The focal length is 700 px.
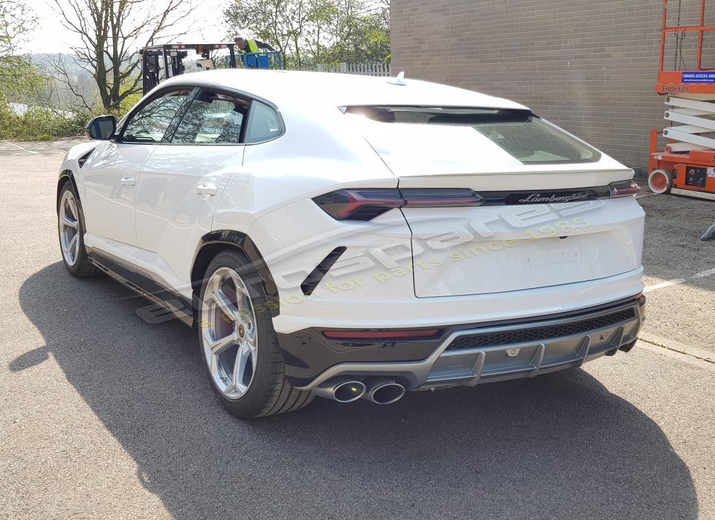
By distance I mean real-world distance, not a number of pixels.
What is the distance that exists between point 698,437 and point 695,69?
8.61m

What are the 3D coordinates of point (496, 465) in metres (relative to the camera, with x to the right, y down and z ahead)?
(0.62, 0.91, 3.10)

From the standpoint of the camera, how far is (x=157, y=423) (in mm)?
3477

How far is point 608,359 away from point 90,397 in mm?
3035

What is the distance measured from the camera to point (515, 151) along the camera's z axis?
3215 millimetres

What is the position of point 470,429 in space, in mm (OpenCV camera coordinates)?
(554, 831, 3434)

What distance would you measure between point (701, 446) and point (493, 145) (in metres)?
1.71

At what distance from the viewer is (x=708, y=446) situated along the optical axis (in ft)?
10.7

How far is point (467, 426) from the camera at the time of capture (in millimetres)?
3459

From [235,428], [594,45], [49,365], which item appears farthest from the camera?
[594,45]

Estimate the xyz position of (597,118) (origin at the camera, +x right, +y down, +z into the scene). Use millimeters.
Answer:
(4136, -2441, 12078)

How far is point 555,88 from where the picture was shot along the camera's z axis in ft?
41.9

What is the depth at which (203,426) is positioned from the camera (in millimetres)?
3451

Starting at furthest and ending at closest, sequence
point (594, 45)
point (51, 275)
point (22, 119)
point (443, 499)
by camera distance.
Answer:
point (22, 119), point (594, 45), point (51, 275), point (443, 499)

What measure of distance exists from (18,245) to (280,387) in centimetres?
529

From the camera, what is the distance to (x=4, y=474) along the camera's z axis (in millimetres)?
3002

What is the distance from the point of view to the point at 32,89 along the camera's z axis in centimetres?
2477

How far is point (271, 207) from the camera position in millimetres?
3062

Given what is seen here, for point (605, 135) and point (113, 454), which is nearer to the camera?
point (113, 454)

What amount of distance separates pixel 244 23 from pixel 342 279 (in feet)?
109

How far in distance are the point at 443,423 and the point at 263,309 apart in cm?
111

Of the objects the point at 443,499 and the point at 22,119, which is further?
the point at 22,119

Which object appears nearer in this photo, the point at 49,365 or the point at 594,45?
the point at 49,365
